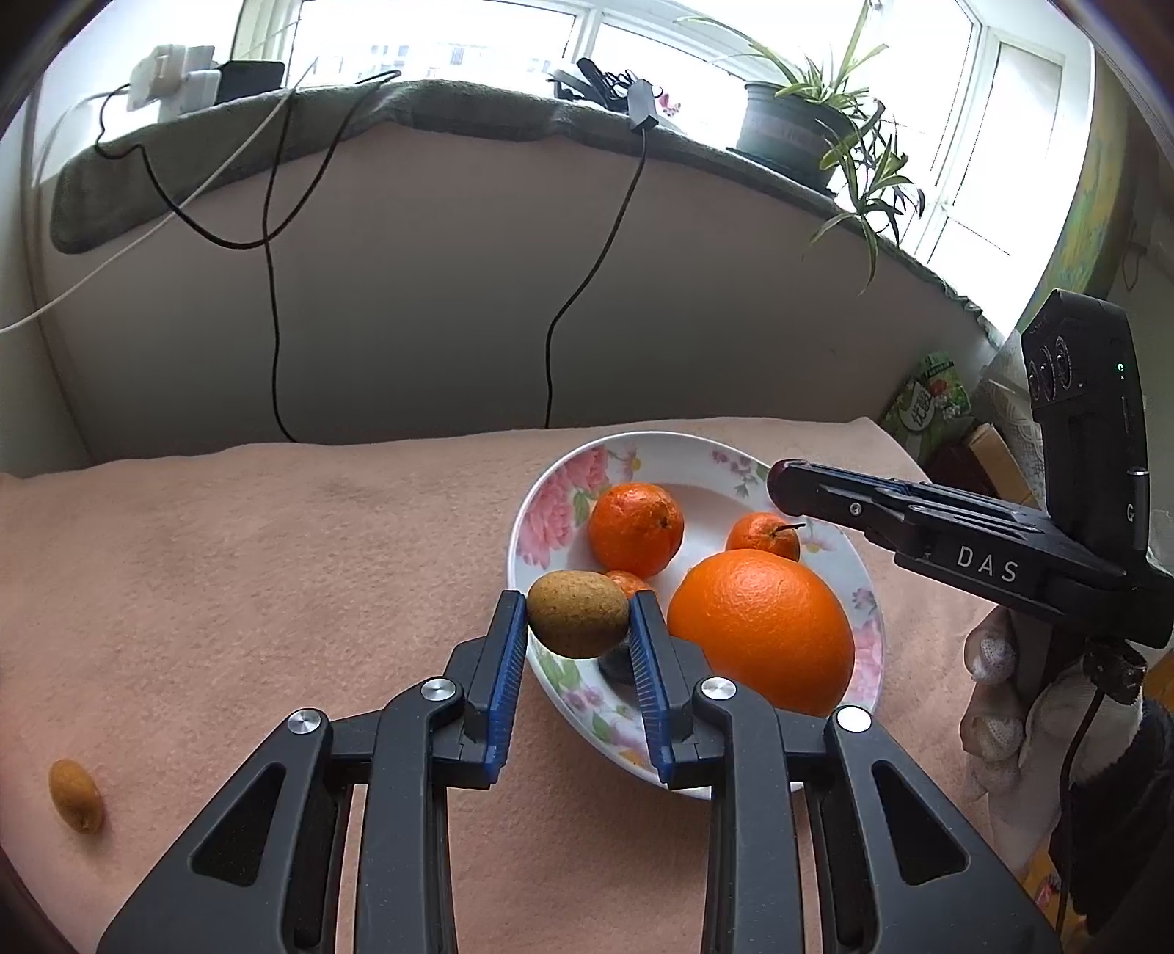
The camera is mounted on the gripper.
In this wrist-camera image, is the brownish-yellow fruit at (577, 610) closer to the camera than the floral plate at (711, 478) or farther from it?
Closer.
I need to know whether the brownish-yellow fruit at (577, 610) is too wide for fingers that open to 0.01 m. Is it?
Yes.
